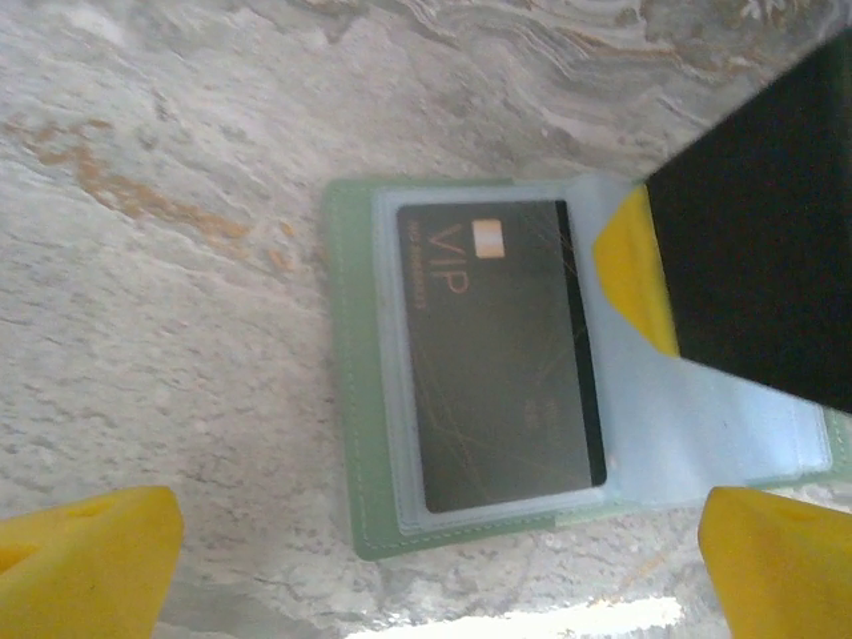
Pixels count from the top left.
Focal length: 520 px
the thin black rectangular credit card @ (499,360) left-right relation to gripper	Right
the thin black rectangular credit card @ (499,360) ahead of fingertips along the gripper's pointing direction	6.1 centimetres
